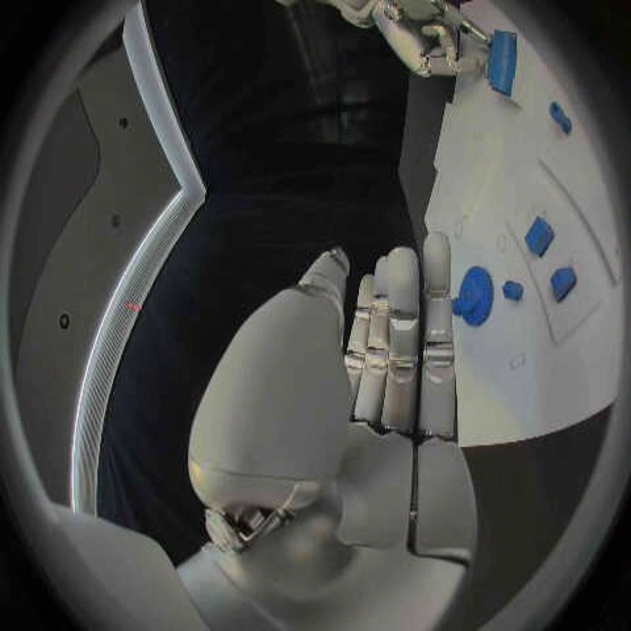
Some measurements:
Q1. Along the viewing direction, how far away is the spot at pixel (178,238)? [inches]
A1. about 37.8 in

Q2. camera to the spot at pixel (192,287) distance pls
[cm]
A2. about 71.1 cm

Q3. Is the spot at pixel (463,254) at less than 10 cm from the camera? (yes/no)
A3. no

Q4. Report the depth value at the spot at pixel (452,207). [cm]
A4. about 23.2 cm

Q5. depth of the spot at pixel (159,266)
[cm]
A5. about 83.7 cm

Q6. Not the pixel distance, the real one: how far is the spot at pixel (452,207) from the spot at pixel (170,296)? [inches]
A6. about 43.2 in

